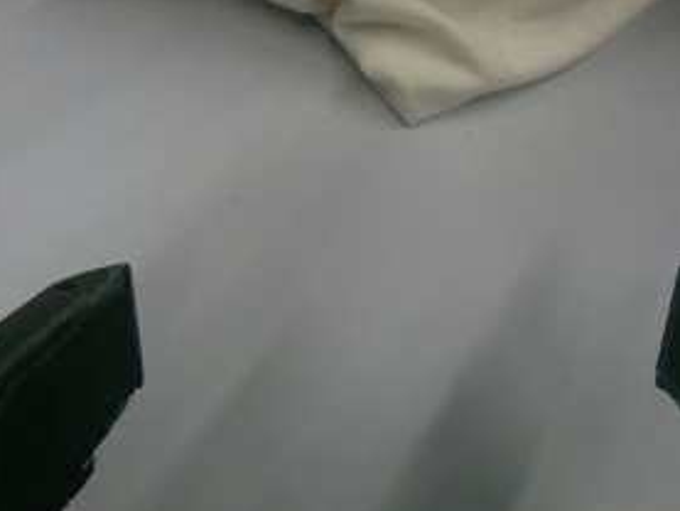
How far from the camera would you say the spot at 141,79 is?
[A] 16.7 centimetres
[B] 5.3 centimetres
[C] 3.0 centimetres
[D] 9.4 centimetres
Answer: [A] 16.7 centimetres
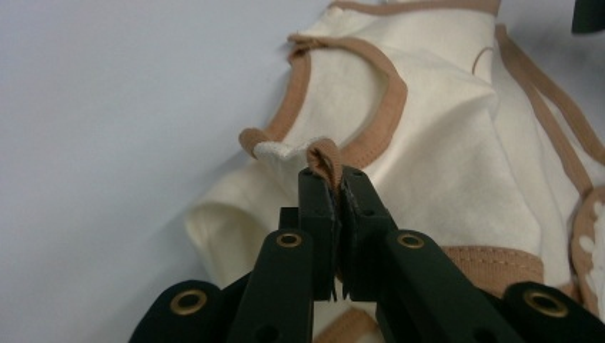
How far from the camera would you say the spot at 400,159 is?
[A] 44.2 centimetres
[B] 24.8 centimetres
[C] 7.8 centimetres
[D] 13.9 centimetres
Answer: [D] 13.9 centimetres
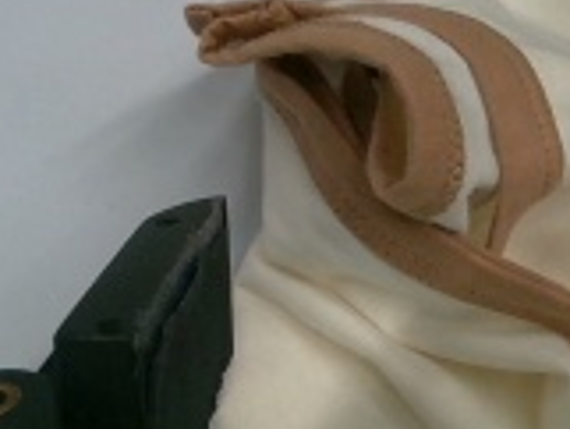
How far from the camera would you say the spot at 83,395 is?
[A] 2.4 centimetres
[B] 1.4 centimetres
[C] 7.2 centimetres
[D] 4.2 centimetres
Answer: [C] 7.2 centimetres
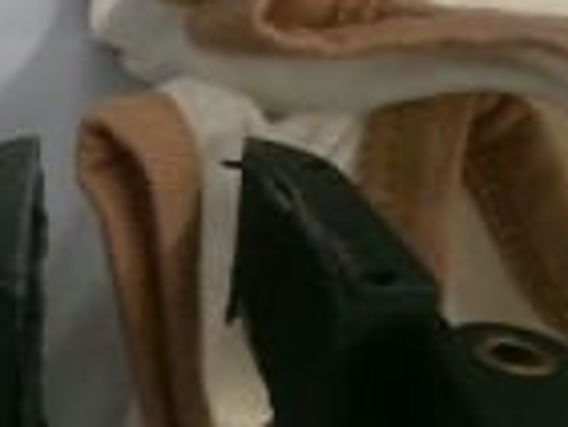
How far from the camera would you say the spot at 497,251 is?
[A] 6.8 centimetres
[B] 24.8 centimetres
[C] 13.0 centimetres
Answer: [C] 13.0 centimetres
